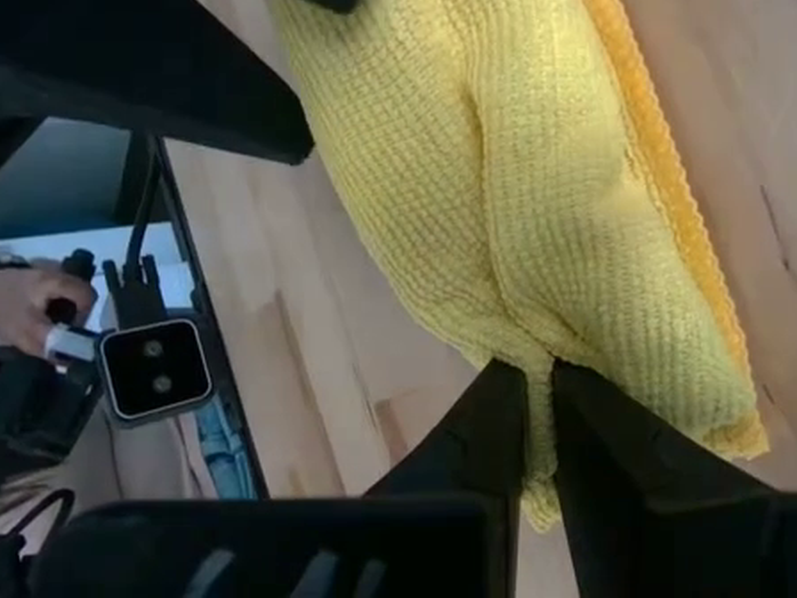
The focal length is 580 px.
How far are you from the yellow towel at (488, 125)? Measure from the fingertips.
approx. 5 centimeters
